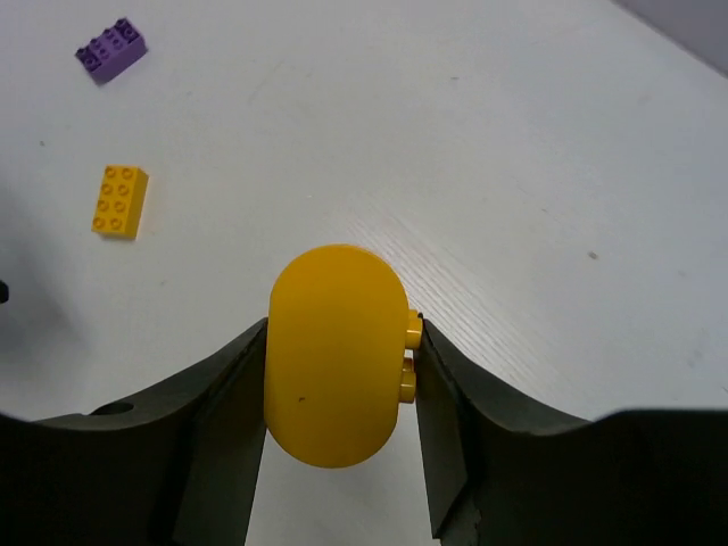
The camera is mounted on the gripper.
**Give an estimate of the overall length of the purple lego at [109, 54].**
6.2 centimeters.

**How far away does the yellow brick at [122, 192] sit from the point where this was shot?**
39.3 centimeters.

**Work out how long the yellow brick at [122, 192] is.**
6.6 centimeters.

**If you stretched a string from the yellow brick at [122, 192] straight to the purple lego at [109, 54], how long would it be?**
15.2 centimeters.

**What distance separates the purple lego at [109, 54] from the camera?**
43.0 centimeters.

